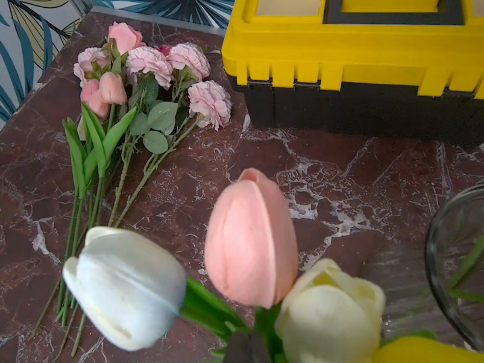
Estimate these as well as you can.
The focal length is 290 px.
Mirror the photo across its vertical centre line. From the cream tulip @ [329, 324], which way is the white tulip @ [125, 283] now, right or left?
Right.
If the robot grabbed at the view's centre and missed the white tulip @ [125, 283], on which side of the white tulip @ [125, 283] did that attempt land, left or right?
Right.
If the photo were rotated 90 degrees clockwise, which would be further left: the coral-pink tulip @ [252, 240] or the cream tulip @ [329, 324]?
The cream tulip.
